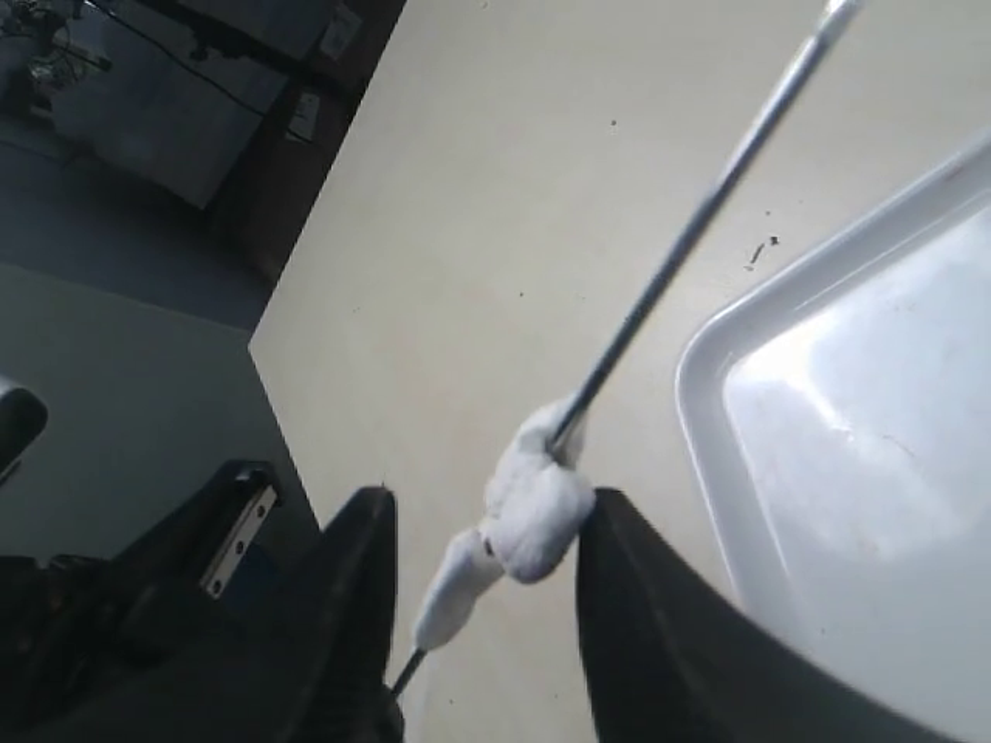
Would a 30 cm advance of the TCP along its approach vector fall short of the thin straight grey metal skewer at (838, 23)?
Nope.
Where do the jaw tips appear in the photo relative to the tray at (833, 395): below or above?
The jaw tips appear below the tray at (833, 395) in the photo.
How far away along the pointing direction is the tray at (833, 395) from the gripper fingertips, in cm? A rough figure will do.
13 cm or so.
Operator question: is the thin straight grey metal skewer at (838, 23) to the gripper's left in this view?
Nope.
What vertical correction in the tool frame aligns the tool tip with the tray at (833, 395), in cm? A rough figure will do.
It's 4 cm down.
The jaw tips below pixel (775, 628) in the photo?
Nope.
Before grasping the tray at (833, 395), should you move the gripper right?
Yep.
